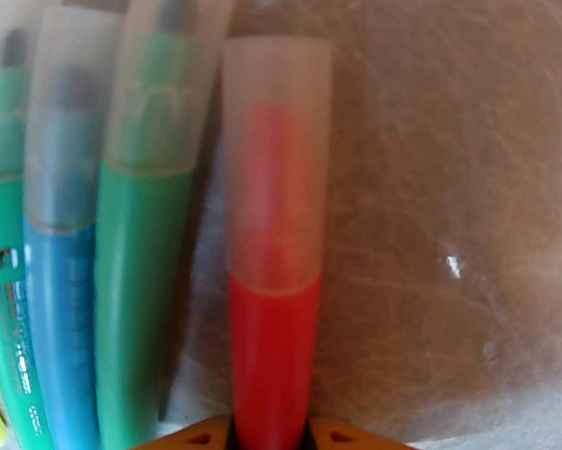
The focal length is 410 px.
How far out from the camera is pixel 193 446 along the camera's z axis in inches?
2.76

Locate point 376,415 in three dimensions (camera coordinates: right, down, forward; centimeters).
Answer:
(2.3, 4.5, 8.5)

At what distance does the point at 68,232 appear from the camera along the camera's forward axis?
0.196ft

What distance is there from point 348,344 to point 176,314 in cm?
3.5

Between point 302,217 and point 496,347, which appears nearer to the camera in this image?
point 302,217

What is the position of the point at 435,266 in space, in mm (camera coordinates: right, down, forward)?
(28, 8, 69)

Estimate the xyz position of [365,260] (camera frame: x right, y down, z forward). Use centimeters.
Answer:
(1.5, 0.6, 7.0)

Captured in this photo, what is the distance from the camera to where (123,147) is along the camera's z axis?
5.4cm

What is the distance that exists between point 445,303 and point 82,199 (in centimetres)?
6.8

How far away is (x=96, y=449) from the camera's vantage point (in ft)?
0.284

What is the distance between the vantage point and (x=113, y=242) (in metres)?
0.059

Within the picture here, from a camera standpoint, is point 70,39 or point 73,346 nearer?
point 70,39

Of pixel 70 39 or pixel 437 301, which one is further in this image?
pixel 437 301

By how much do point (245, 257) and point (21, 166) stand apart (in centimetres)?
4.3

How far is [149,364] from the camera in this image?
0.071 m

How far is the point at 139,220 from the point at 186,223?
0.042ft

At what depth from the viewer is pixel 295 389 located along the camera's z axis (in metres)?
0.067

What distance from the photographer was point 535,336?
7.4 cm

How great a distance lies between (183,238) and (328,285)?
0.090ft

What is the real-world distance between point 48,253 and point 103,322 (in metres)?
0.016

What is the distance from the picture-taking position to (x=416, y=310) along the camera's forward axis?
7.3 centimetres
